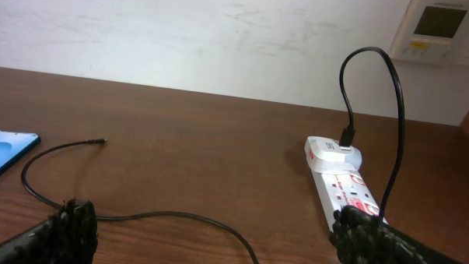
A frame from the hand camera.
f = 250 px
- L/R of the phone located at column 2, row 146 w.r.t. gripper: left
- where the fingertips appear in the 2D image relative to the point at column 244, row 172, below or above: below
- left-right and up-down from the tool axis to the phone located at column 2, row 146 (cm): left 31.5, then down 11.0
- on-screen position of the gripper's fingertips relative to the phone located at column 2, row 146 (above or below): below
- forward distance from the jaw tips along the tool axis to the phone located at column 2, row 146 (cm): 24.0
